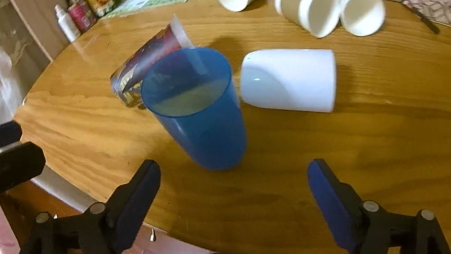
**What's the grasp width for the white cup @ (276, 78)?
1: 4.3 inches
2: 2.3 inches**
2

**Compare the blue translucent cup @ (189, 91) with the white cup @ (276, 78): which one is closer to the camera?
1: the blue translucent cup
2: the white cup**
1

